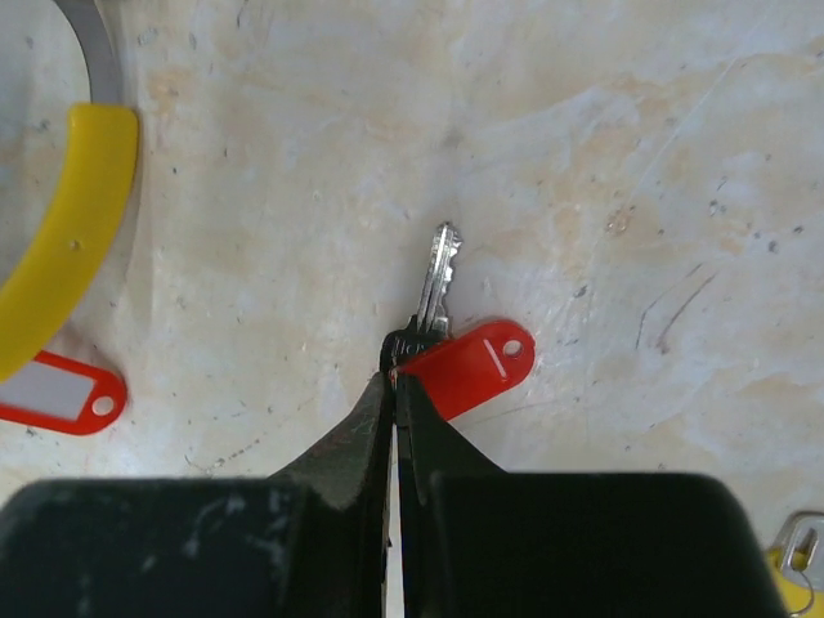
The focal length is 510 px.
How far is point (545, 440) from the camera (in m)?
0.161
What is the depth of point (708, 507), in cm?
3.3
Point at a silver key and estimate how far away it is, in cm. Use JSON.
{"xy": [433, 321], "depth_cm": 15.3}
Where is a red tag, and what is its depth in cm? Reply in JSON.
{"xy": [468, 370], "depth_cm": 15.1}
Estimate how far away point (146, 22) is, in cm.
13.9
